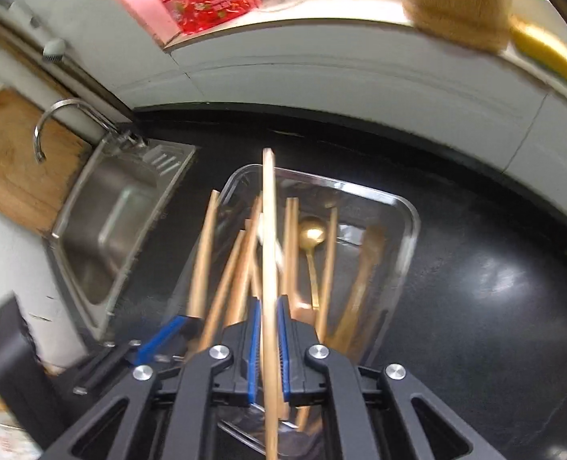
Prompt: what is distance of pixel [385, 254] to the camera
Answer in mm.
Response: Roughly 235mm

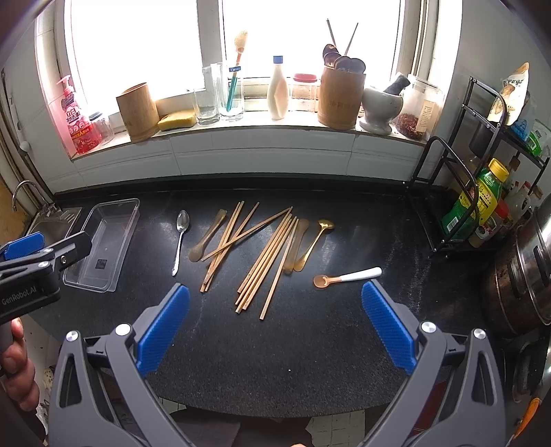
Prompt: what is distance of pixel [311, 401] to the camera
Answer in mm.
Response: Roughly 251mm

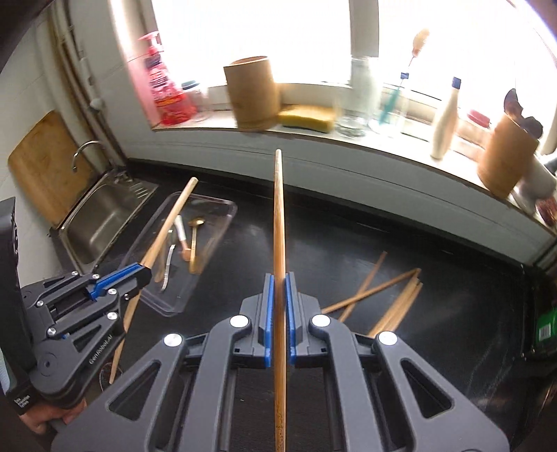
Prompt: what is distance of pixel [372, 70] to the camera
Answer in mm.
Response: Roughly 253mm

